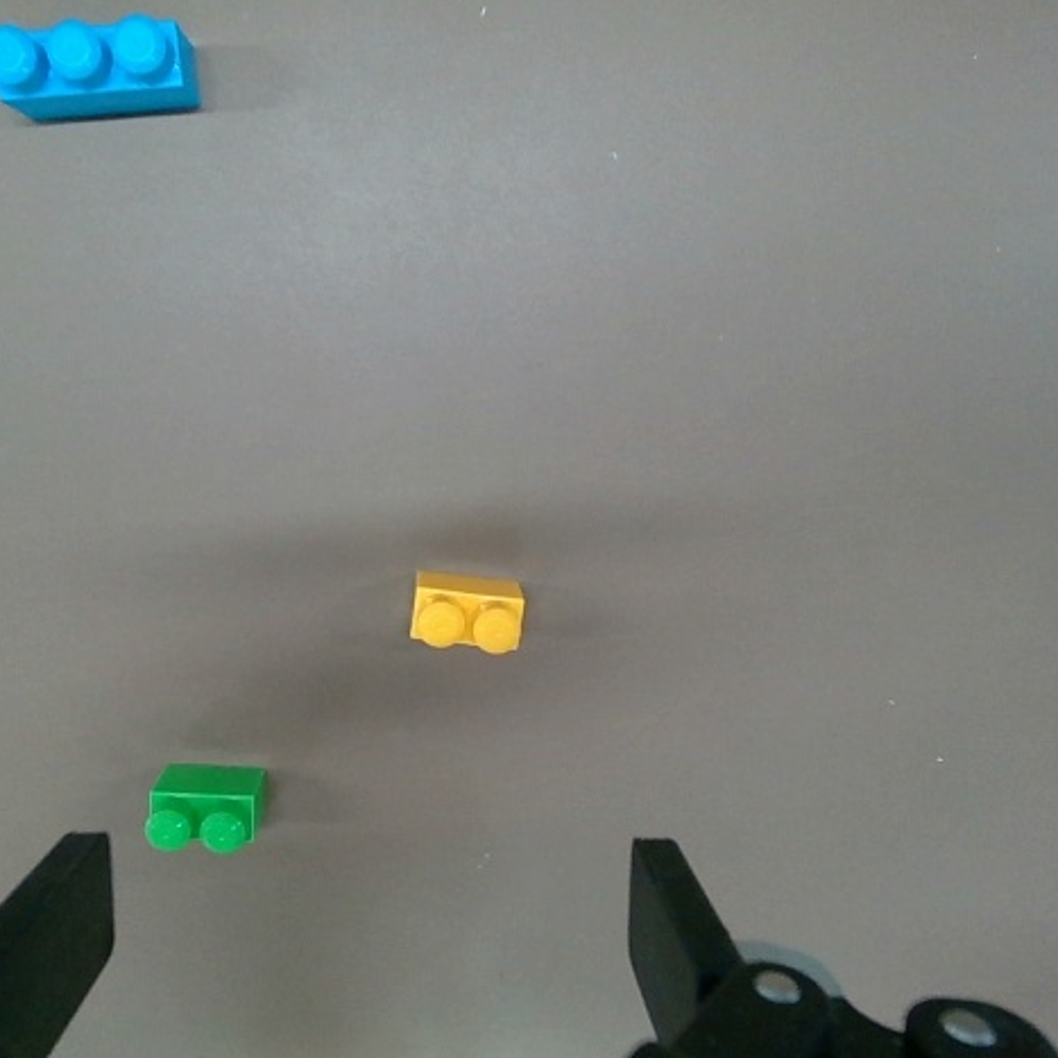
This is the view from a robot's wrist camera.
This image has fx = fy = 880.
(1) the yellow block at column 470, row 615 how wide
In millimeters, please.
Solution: 40 millimeters
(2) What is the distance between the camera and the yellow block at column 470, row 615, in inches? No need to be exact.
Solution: 20 inches
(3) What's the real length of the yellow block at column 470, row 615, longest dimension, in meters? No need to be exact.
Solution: 0.06 meters
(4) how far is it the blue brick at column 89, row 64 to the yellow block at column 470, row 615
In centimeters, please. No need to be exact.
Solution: 34 centimeters
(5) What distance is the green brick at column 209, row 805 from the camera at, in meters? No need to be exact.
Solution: 0.52 meters
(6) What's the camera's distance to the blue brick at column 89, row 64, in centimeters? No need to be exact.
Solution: 43 centimeters
